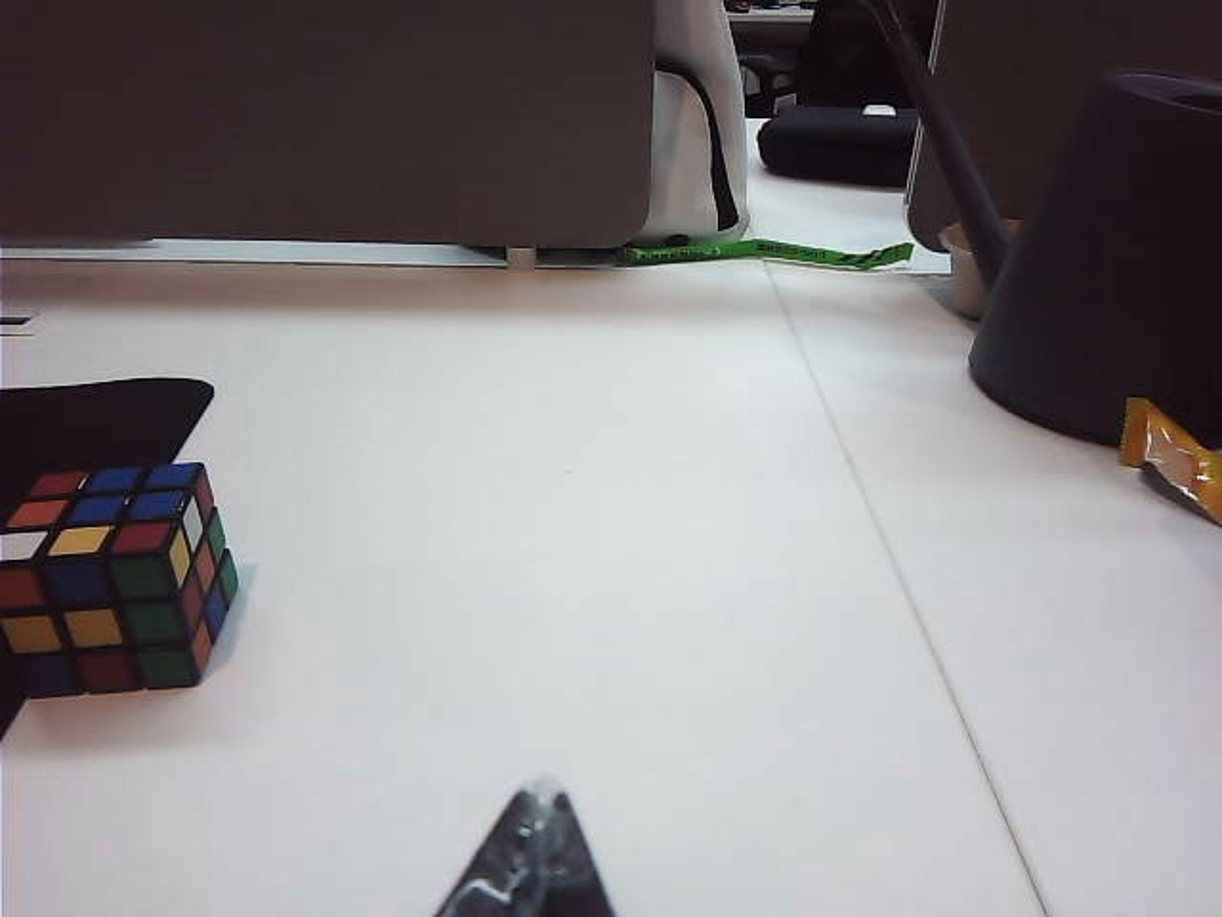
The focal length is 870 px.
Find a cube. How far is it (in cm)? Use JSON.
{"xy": [117, 562], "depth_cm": 27.7}
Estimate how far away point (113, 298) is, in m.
0.625
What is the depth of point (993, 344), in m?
0.510
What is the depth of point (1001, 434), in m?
0.473
